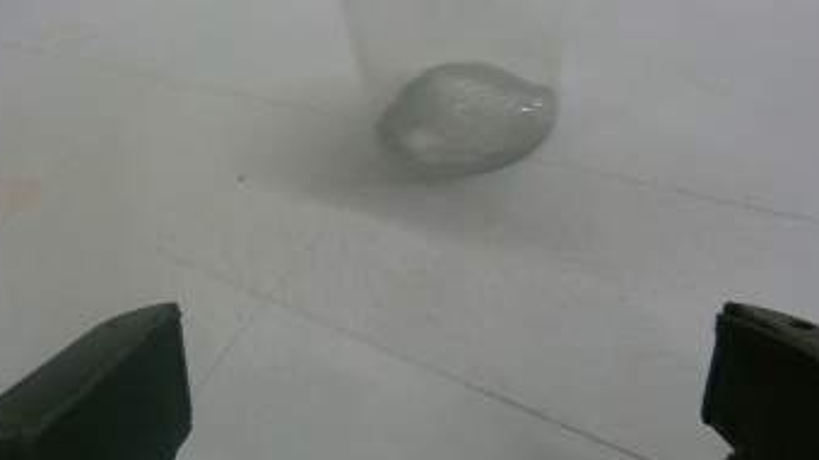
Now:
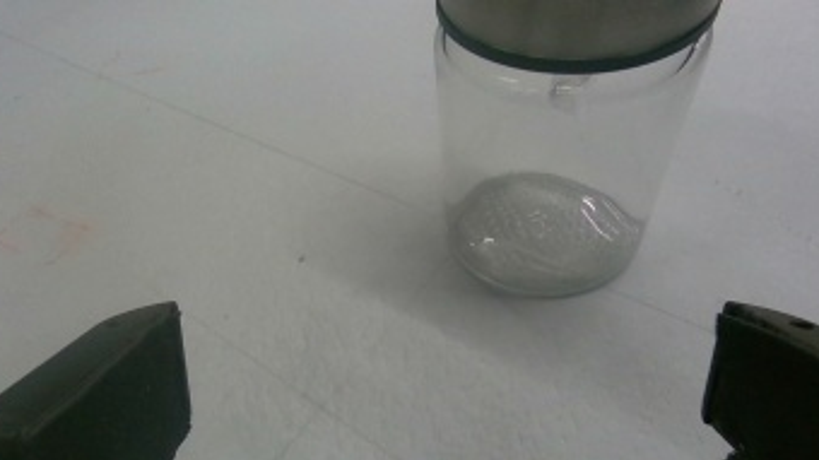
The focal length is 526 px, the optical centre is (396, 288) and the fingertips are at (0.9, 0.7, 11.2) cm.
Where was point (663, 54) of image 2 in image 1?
out of view
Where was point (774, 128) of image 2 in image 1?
out of view
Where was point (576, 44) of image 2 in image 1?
out of view
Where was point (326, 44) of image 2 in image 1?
out of view
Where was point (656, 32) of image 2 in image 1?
out of view
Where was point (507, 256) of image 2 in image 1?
[434, 144]
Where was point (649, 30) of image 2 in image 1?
out of view
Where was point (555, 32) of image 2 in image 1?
out of view
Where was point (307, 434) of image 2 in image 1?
[256, 322]
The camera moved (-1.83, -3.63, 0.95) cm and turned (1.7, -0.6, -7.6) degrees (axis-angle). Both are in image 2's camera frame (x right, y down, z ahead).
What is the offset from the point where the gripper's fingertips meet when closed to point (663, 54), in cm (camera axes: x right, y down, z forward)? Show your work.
Match in image 1: out of view, so can't triangulate
Depth ≈ 12.4 cm
Right of the camera = (x − centre x) × depth / focal length = (663 − 396) × 12.4 / 526 = 6.3 cm
Down from the camera = (y − centre y) × depth / focal length = (54 − 288) × 12.4 / 526 = -5.5 cm
Offset = (right, down, depth) − fingertips = (6.3, -5.5, 12.4) − (0.9, 0.7, 11.2) = (5.4, -6.2, 1.2) cm
Between the fingers? no
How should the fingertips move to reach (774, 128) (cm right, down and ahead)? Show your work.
Match in image 1: out of view, so can't triangulate
Depth ≈ 23.1 cm
Right of the camera ≈ 16.8 cm
Down from the camera ≈ -7.1 cm
Offset = (right, down, depth) − fingertips = (16.8, -7.1, 23.1) − (0.9, 0.7, 11.2) = (15.9, -7.8, 11.9) cm
Between the fingers? no
